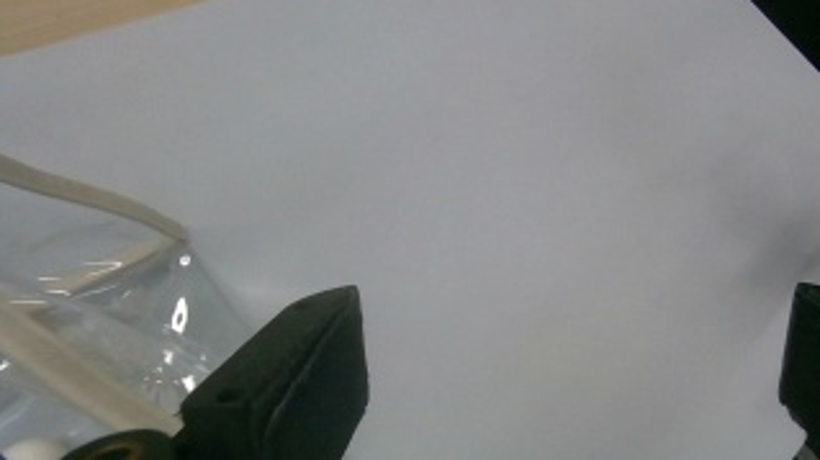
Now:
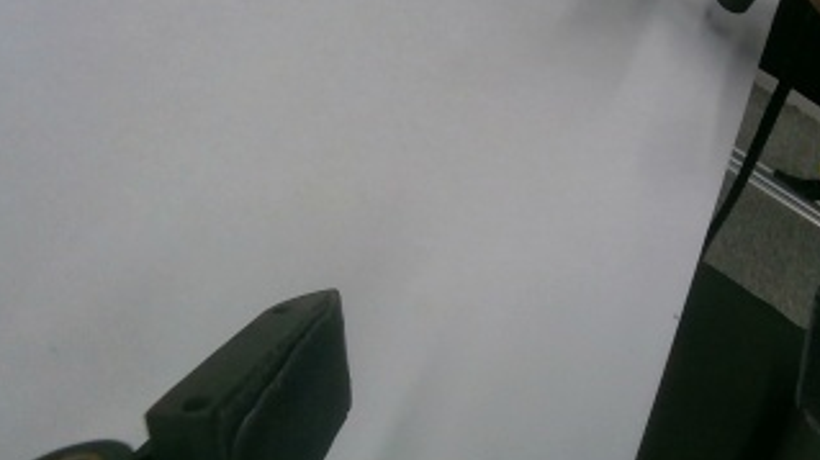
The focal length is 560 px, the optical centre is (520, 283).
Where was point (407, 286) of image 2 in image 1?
[586, 444]
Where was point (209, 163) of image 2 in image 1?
[504, 336]
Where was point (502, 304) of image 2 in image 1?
out of view
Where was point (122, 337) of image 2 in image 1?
[442, 429]
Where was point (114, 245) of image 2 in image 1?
[450, 375]
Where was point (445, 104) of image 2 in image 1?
[641, 326]
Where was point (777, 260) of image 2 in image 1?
out of view
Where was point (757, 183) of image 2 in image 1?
out of view
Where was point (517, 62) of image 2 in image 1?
[696, 305]
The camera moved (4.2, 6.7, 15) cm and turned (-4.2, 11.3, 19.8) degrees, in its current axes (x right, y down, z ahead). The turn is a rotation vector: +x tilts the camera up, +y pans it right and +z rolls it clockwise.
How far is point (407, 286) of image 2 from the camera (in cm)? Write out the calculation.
In image 1: (586, 444)
Lens distortion: small
Without the rotation = (586, 444) rotated by (4.2, -11.3, -19.8) degrees = (519, 387)
Shift in x = 519 - 407 = 112 px
Pixels from centre = 519 - 520 = -1 px
Depth = (focal length * move right - pixels from centre * move ahead) / shift = (560 * 4.2 - (-1) * 15) / 112 = (2352 - (-15)) / 112 = 2367 / 112 = 21.1 cm
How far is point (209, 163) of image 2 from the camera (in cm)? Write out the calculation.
In image 1: (504, 336)
Lens distortion: small
Without the rotation = (504, 336) rotated by (4.2, -11.3, -19.8) degrees = (406, 318)
Shift in x = 406 - 209 = 197 px
Pixels from centre = 406 - 520 = -114 px
Depth = (focal length * move right - pixels from centre * move ahead) / shift = (560 * 4.2 - (-114) * 15) / 197 = (2352 - (-1710)) / 197 = 4062 / 197 = 20.6 cm
